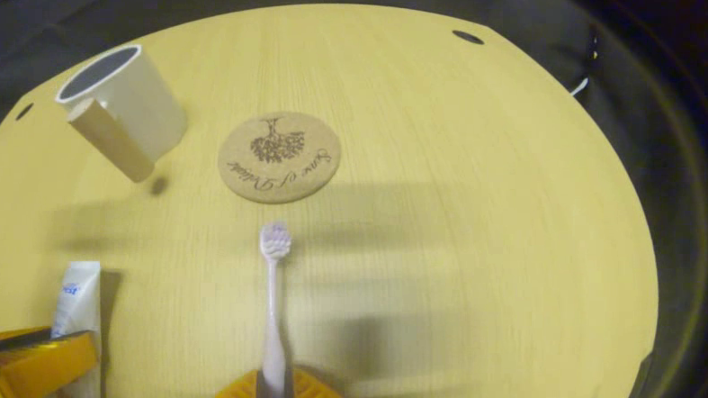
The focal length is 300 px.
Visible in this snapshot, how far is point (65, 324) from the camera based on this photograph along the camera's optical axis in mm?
81

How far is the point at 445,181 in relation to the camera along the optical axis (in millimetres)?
181

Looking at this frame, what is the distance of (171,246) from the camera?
0.139 m

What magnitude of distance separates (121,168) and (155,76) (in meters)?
0.077

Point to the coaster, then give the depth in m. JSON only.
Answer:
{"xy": [280, 158], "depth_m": 0.171}

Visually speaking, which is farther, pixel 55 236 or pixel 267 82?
pixel 267 82

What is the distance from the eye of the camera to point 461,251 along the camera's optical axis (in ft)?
0.510

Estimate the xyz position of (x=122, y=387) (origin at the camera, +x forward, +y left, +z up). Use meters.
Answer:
(0.087, 0.122, -0.115)

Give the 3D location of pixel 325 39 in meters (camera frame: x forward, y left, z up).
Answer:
(0.294, 0.016, 0.216)

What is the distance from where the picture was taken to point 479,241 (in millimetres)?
160

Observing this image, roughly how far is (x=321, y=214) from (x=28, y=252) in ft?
0.819

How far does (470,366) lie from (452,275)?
0.057 metres

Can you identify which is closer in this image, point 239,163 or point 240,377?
point 240,377

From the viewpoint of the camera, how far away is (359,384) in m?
0.111

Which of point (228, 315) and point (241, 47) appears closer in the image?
point (228, 315)

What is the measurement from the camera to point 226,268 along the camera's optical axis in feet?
0.445

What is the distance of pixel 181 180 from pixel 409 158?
14.9cm

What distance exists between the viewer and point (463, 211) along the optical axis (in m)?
0.170

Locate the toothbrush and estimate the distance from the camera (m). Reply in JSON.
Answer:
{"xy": [273, 320], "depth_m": 0.120}
